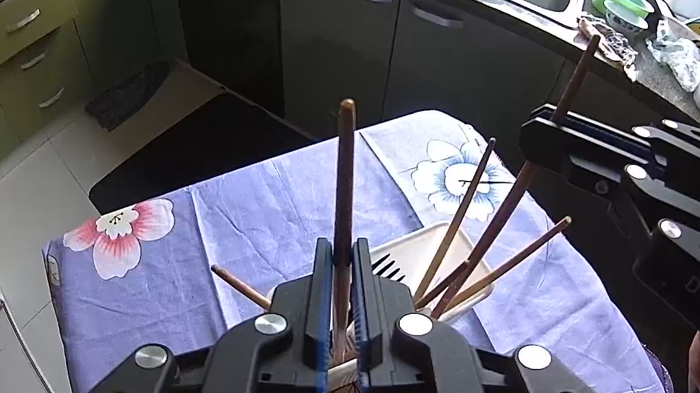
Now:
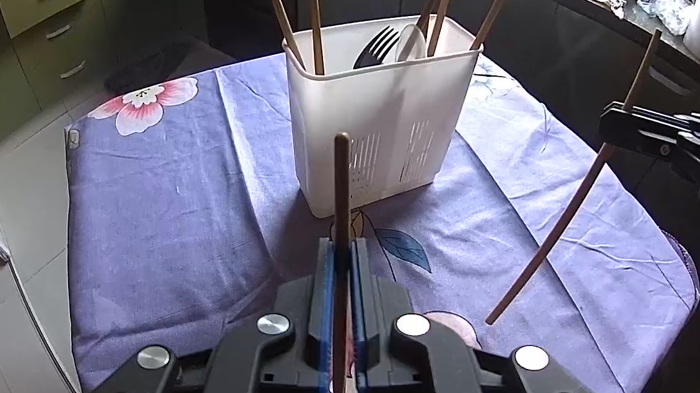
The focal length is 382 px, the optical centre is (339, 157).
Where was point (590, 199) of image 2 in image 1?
[581, 336]
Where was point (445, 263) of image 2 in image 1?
out of view
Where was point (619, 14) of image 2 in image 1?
[631, 75]
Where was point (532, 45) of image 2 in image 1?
[534, 99]
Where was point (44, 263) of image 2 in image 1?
[39, 309]
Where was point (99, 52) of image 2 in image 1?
[77, 78]
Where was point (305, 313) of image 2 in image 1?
on the gripper
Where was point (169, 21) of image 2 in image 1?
[149, 40]
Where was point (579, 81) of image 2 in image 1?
hidden
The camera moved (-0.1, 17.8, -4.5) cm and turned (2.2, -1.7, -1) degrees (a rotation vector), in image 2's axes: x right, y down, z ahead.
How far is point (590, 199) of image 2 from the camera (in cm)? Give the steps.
Same point in image 1: (581, 336)
Lens distortion: too large to triangulate
Depth ≈ 36.5 cm
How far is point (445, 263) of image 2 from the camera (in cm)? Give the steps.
Same point in image 1: out of view, so can't triangulate
Depth ≈ 31.3 cm
